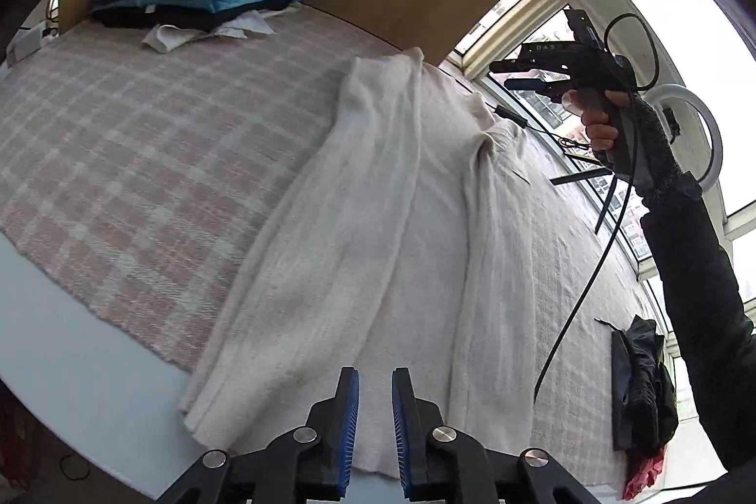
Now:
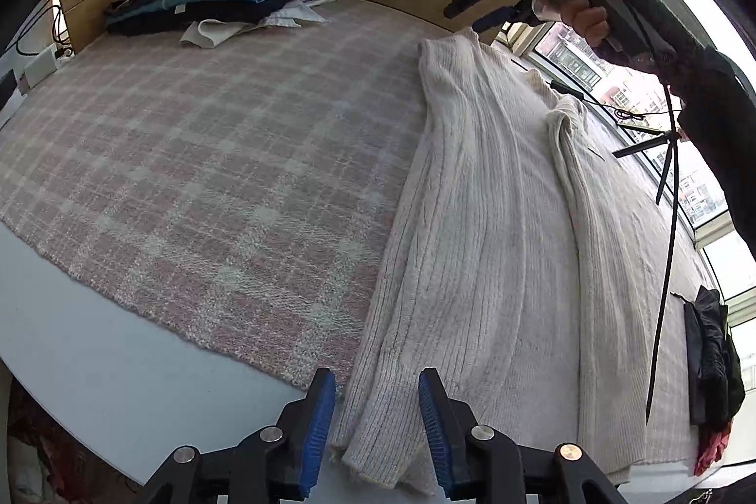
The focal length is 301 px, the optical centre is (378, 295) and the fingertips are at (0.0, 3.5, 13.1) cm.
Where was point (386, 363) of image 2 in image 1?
[228, 346]
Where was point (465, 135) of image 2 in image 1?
[356, 149]
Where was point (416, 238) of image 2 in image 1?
[275, 241]
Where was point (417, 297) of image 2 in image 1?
[264, 294]
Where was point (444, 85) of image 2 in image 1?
[355, 101]
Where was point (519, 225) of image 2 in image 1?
[392, 237]
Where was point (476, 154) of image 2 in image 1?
[364, 168]
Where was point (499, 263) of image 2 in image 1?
[360, 271]
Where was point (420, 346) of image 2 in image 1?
[261, 336]
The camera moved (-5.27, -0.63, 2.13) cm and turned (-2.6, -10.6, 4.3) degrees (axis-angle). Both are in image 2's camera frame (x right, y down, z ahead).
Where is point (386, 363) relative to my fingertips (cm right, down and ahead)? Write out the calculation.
Match in image 1: (228, 346)
Lens distortion: too large to triangulate
Depth by eye ≈ 13.7 cm
Right of the camera = (x − centre x) × depth ÷ focal length = (386 − 378) × 13.7 ÷ 301 = 0.4 cm
Down from the camera = (y − centre y) × depth ÷ focal length = (363 − 295) × 13.7 ÷ 301 = 3.1 cm
Offset = (right, down, depth) − fingertips = (0.4, 3.1, 13.7) − (0.0, 3.5, 13.1) = (0.4, -0.4, 0.6) cm
If I closed now, would that point be between the fingertips? maybe
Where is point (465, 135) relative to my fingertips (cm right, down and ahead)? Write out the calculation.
Match in image 1: (356, 149)
Lens distortion: too large to triangulate
Depth by eye ≈ 20.8 cm
Right of the camera ≈ 6.9 cm
Down from the camera ≈ -12.8 cm
Offset = (right, down, depth) − fingertips = (6.9, -12.8, 20.8) − (0.0, 3.5, 13.1) = (6.9, -16.3, 7.7) cm
If I closed now, would that point be between the fingertips? no
